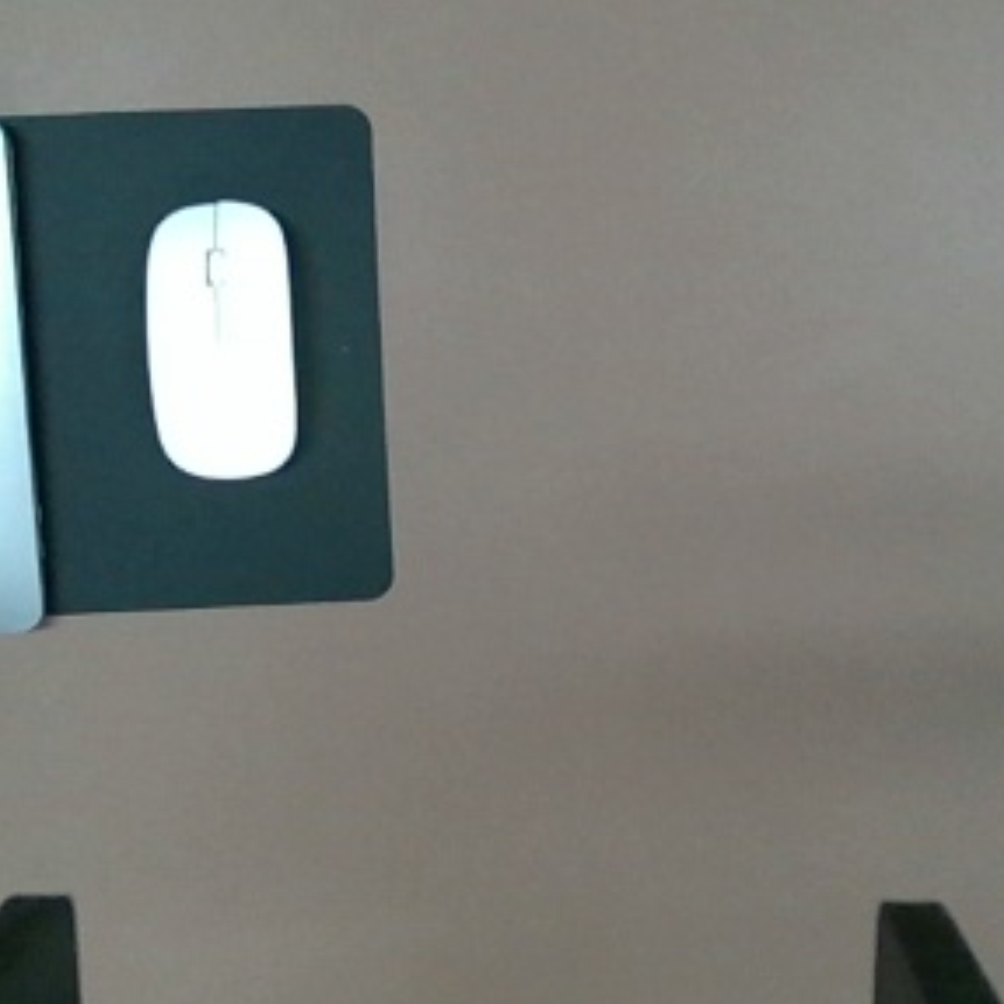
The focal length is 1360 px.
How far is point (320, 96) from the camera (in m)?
0.56
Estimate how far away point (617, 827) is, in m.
0.60
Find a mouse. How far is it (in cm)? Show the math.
Location: (218, 267)
Edge pixels: (212, 204), (228, 480)
Size in the image = sqrt((228 - 212)**2 + (480 - 204)**2) = 276 px
Actual size ~ 11.3 cm
Distance = focal length * actual size / size in the image = 1360 * 11.3 / 276 = 55.7 cm
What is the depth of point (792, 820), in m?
0.61
